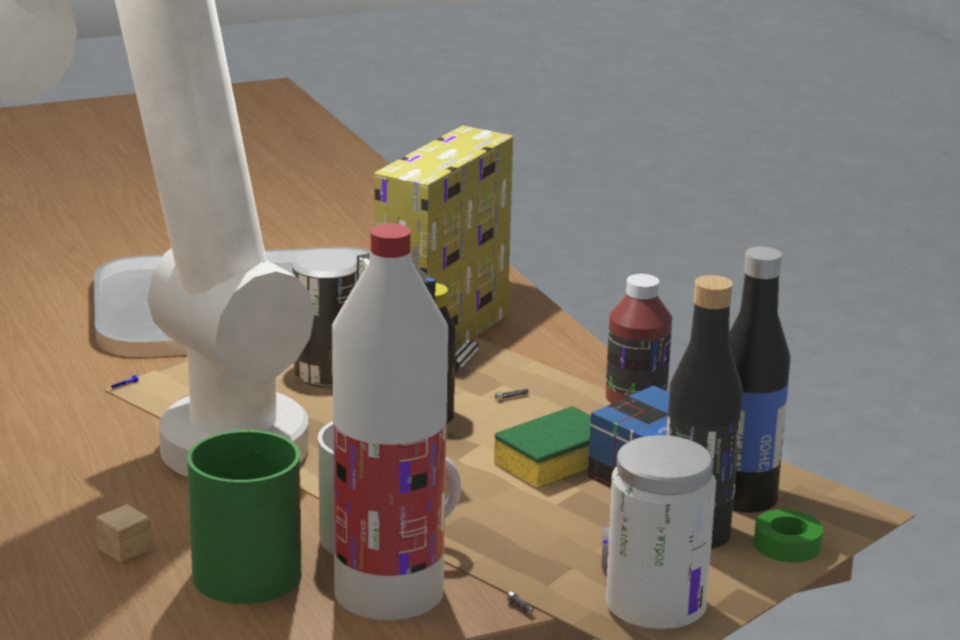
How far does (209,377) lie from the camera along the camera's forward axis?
5.848 feet

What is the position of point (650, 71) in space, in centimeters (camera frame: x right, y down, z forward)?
(50.9, -74.2, 607.9)

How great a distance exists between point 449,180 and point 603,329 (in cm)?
238.2

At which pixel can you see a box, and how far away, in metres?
(456, 220), 2.002 metres

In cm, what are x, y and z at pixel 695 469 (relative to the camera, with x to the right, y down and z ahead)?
(16.4, 11.4, 154.9)

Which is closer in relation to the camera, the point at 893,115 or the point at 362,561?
the point at 362,561

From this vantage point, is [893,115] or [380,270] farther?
[893,115]

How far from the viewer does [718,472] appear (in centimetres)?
168.1

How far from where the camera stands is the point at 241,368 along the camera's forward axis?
5.753 feet

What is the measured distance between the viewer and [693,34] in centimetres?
646.3

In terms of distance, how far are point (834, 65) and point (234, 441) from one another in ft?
15.69

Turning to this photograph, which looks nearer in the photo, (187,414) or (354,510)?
(354,510)

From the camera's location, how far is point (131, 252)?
229.4 centimetres

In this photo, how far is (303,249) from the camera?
2.26 meters

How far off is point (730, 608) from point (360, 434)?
1.097ft

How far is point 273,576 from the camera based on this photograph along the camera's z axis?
1616 millimetres

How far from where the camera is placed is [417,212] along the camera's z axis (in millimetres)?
1952

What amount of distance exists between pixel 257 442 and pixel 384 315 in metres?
0.21
